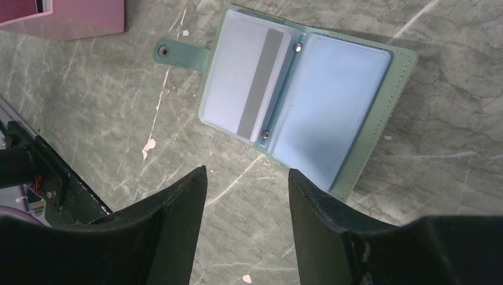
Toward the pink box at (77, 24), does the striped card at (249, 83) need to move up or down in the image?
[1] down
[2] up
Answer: [2]
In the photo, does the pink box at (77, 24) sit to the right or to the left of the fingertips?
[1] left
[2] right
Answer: [1]
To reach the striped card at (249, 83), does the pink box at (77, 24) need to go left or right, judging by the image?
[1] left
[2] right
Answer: [2]
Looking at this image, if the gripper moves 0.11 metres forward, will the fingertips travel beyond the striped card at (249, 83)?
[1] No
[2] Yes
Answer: [2]
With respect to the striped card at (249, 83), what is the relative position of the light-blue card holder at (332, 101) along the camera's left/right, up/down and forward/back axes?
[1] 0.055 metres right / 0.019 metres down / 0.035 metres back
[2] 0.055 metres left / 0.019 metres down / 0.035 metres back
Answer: [1]
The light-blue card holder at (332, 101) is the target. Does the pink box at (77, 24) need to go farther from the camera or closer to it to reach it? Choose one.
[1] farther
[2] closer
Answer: [2]
